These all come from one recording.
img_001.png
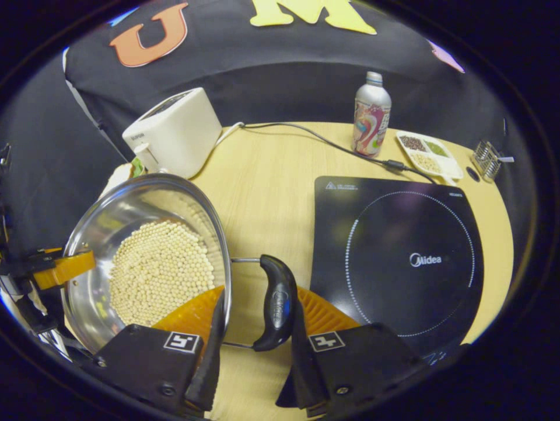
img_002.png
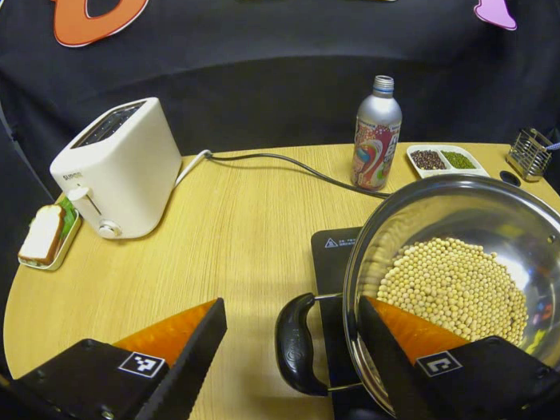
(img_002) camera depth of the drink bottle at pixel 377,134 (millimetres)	266
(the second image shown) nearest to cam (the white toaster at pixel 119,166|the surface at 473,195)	surface at 473,195
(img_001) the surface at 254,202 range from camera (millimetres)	328
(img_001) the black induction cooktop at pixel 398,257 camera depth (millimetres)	178
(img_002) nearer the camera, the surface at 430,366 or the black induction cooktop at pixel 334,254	surface at 430,366
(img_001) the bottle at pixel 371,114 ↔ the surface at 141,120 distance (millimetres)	476
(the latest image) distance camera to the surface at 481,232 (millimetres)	207
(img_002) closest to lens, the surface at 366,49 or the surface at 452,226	surface at 452,226
